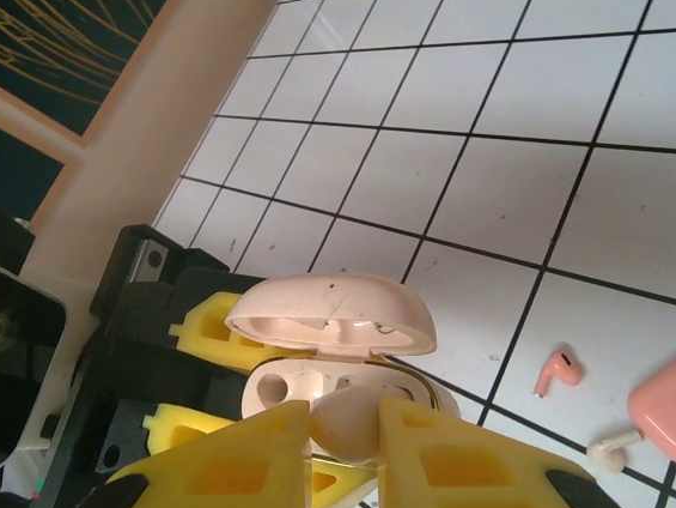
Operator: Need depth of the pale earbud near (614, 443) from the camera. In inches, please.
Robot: Close to 10.3 in.
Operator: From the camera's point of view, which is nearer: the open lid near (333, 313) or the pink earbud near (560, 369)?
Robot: The open lid, I think.
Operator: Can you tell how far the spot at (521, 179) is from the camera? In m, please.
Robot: 0.363 m, roughly.
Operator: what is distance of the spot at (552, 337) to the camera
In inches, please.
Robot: I'd say 12.0 in.
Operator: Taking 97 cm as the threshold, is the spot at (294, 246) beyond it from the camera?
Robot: no
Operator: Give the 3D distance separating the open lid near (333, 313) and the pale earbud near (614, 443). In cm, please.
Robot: Close to 24.2 cm.
